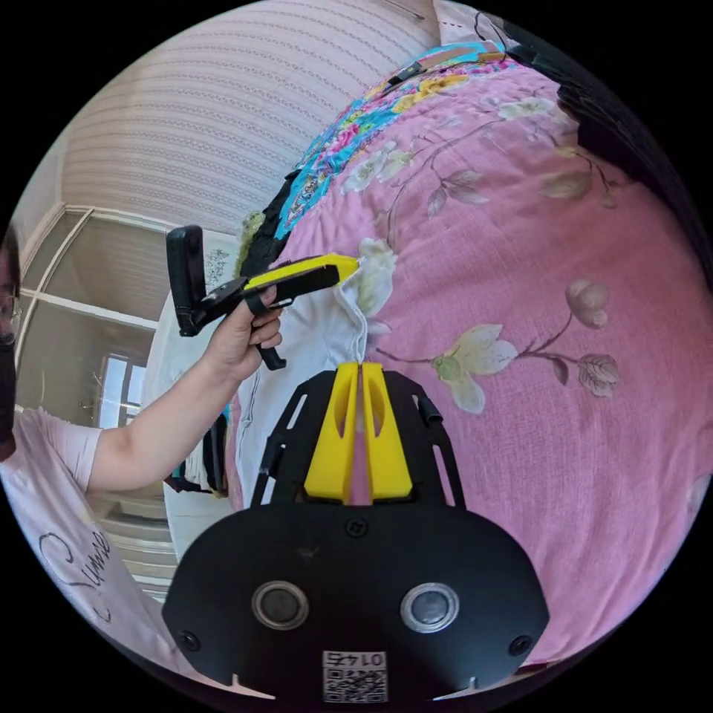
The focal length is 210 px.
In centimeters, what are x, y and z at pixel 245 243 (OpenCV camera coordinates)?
(-74.7, -79.9, 114.3)

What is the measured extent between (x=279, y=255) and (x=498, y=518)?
2.679ft

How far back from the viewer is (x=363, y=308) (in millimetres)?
255

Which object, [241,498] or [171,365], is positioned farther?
[171,365]

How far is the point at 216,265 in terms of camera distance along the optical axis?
5.115 ft

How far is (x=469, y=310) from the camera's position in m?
0.153

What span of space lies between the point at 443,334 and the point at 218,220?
95.98 inches

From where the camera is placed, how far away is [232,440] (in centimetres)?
70.7

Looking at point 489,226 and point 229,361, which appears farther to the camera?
point 229,361

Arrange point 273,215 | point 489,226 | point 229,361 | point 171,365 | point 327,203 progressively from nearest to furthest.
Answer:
point 489,226 < point 229,361 < point 327,203 < point 273,215 < point 171,365

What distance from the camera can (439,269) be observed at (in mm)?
180

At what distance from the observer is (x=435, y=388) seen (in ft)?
0.531

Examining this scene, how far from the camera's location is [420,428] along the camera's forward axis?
7.7 centimetres

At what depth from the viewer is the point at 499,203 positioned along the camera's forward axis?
13.4 cm

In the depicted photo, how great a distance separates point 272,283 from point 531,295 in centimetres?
21.6

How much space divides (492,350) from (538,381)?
4.0cm

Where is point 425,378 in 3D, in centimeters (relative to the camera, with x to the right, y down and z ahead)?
(5.8, 1.3, 17.2)

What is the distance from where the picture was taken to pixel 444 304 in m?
0.172

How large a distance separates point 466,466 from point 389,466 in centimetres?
10.3

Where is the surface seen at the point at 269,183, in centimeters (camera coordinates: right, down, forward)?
(-76.9, -157.3, 133.5)

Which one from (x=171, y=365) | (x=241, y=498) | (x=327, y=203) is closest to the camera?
(x=327, y=203)

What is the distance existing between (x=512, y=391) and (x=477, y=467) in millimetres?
58

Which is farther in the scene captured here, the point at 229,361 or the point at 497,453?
the point at 229,361
